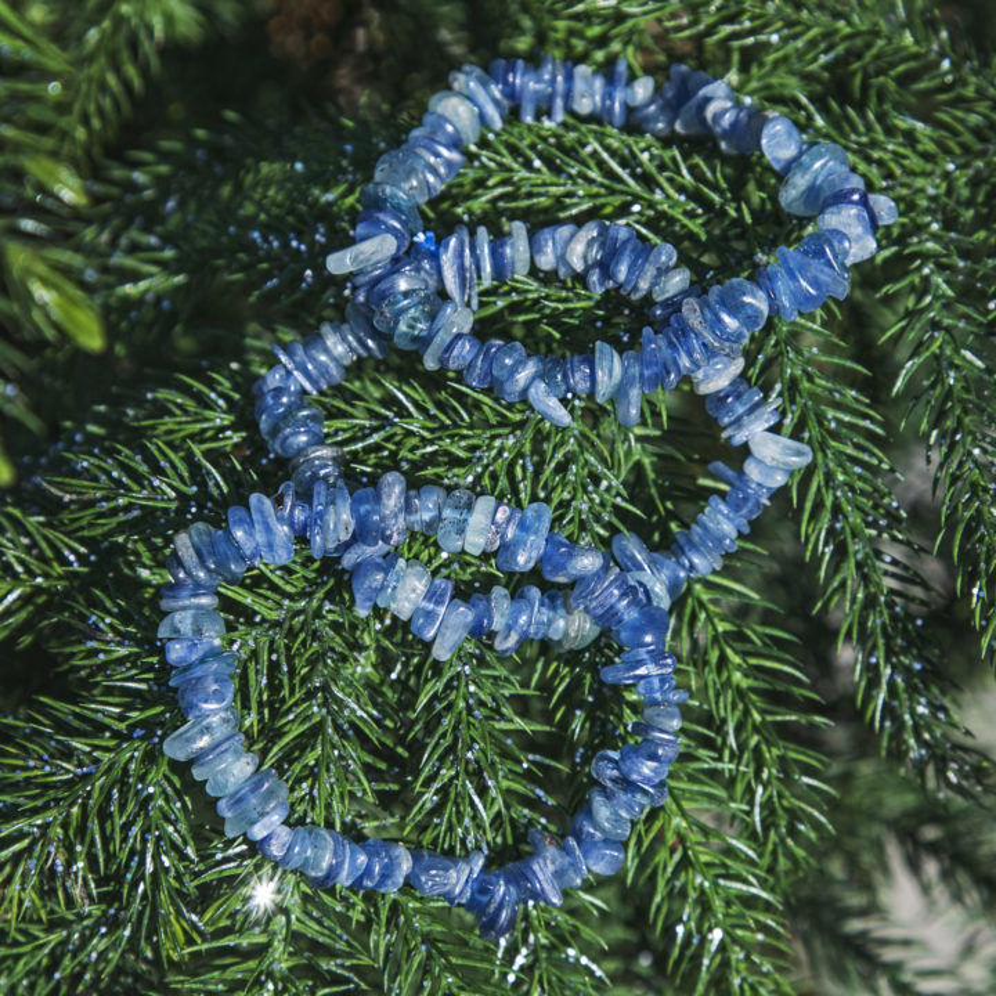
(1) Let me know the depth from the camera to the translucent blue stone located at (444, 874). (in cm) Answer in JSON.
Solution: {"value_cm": 19.7}
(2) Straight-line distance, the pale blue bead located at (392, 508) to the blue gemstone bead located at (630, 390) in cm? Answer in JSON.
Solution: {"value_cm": 3.6}
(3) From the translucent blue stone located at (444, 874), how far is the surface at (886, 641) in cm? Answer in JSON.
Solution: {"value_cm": 7.0}
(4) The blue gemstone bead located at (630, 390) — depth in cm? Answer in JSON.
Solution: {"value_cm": 20.5}
